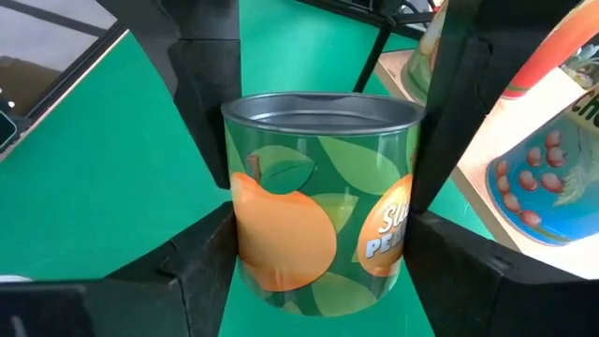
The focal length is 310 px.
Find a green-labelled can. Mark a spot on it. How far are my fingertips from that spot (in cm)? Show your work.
Where the fingertips would meet: at (329, 222), depth ≈ 10.9 cm
Green-labelled can: at (321, 146), depth ≈ 7.3 cm
Ahead = object depth − fingertip depth = 7.3 − 10.9 = -3.6 cm
Right of the fingertips ≈ -0.5 cm
Down from the fingertips ≈ -2.4 cm
Straight-line distance = √(ahead² + right² + down²) = √((-3.6)² + (-0.5)² + (-2.4)²) = 4.4 cm
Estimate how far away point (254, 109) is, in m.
0.103
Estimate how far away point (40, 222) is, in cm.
27.5
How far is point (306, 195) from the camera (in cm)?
7.8
